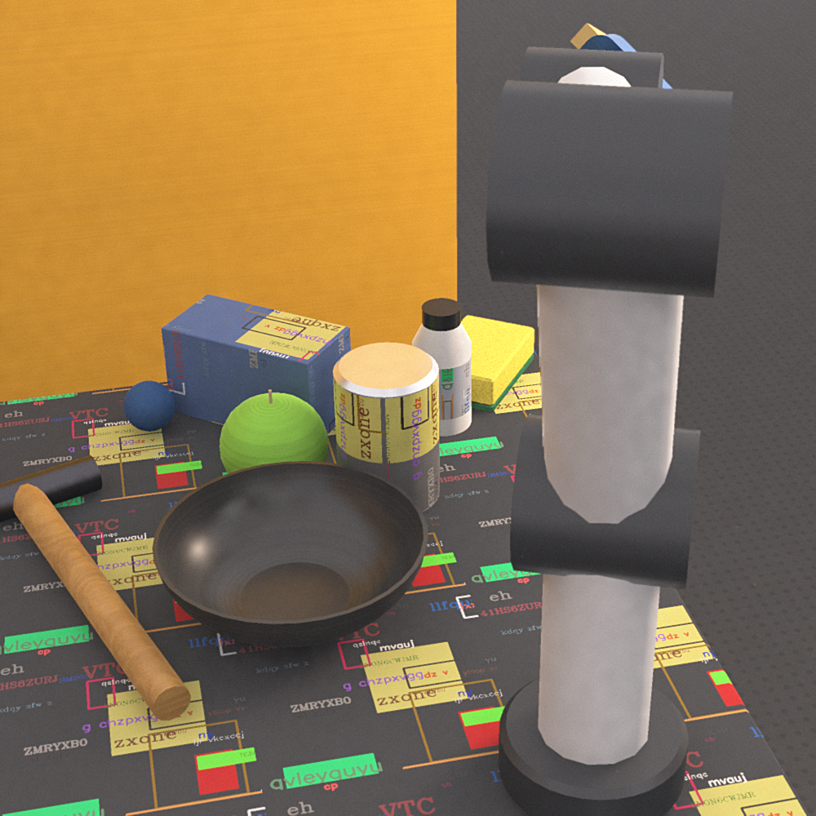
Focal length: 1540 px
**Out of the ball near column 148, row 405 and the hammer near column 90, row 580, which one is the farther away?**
The ball.

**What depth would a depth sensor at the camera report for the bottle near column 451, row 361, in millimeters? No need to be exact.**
1170 millimetres.

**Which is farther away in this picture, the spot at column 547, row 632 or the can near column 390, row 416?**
The can near column 390, row 416.

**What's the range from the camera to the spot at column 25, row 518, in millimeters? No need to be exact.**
1085 millimetres.

